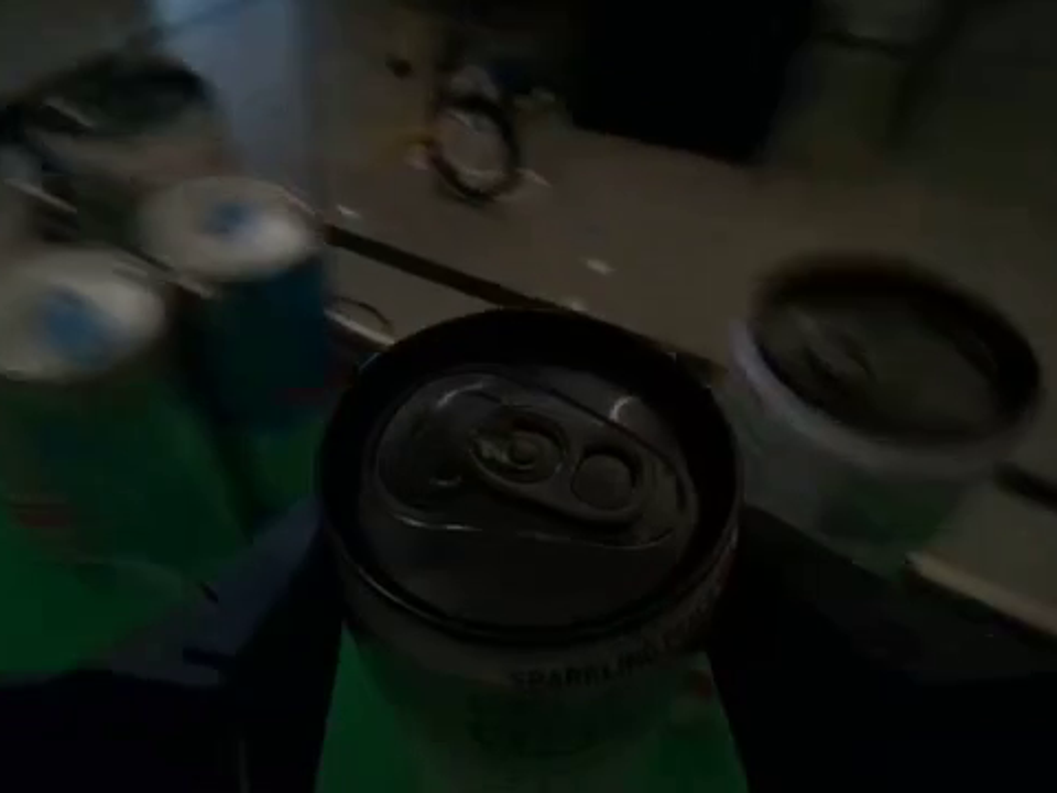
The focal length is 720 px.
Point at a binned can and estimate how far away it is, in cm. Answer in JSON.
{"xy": [60, 320], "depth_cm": 18.8}
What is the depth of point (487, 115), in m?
2.122
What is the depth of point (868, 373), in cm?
14.0
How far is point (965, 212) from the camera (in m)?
1.930
